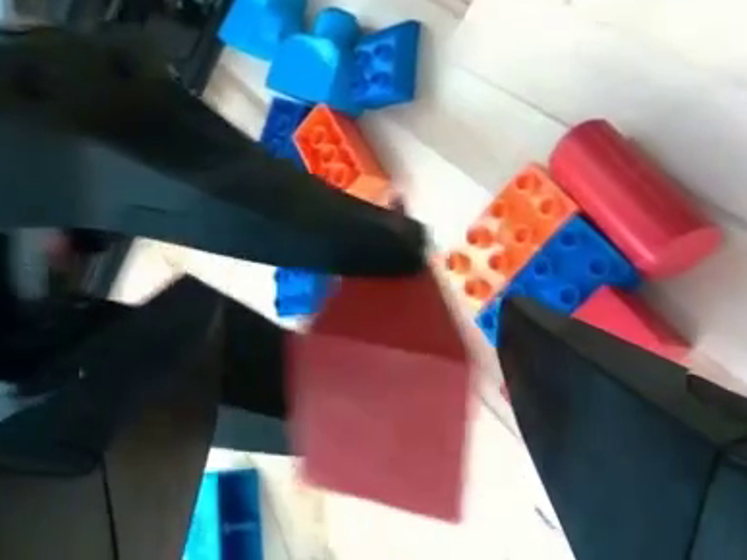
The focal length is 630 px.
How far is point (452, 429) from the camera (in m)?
0.090
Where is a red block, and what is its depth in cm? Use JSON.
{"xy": [639, 209], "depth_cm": 22.5}
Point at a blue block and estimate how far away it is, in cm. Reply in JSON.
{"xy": [263, 20], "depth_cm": 43.2}
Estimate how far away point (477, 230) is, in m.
0.279
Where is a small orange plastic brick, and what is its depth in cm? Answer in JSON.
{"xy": [524, 215], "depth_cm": 26.7}
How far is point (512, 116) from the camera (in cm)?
30.3
